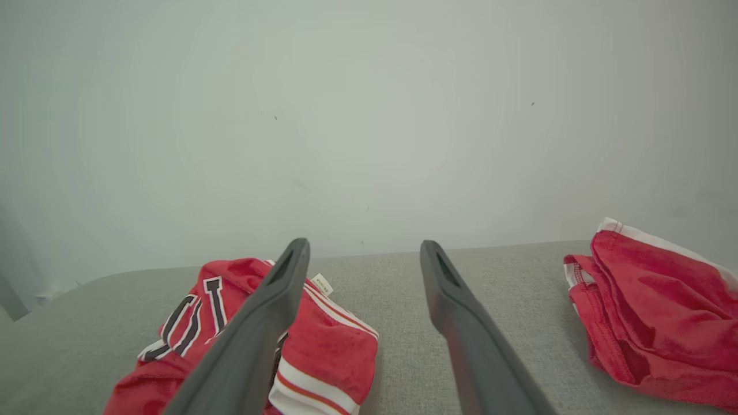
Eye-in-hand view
Input: does pixel (x=188, y=58) sit closer to the lens than pixel (x=111, y=213) does
Options: Yes | No
Output: Yes
Input: What distance is pixel (x=379, y=15) from the camera at?
Options: 35 cm | 22 cm | 56 cm | 90 cm
Output: 56 cm
Input: So how far away from us is pixel (x=244, y=240) in this picture?
Options: 78 cm | 45 cm
Output: 78 cm
